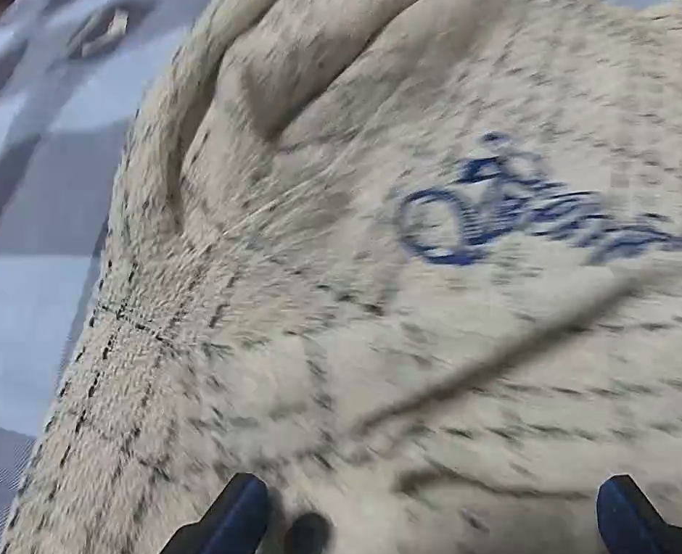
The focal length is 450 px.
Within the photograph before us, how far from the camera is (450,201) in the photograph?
0.534 feet

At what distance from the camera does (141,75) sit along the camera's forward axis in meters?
0.245

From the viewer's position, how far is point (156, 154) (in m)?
0.165

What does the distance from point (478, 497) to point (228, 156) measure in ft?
0.489

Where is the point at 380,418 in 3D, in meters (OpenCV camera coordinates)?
(0.011, 0.041, 0.127)

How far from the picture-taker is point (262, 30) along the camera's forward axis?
18.9cm

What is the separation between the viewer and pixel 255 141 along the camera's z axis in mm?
172

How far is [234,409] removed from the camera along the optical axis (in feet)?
0.442

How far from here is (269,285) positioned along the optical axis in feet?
0.497

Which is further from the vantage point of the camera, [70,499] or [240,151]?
[240,151]

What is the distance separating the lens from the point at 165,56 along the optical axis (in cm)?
25.0

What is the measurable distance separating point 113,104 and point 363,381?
23.1 centimetres

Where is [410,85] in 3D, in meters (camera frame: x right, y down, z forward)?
(0.027, -0.087, 0.188)

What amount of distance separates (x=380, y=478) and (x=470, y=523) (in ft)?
0.097

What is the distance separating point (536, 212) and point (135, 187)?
0.155 metres

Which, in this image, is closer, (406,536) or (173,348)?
(406,536)

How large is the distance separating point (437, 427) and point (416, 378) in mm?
16

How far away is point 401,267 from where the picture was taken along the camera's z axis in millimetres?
151

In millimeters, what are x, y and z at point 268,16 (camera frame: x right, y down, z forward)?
(-42, -130, 194)

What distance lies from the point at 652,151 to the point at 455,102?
3.68 inches

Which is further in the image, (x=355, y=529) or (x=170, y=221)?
(x=170, y=221)
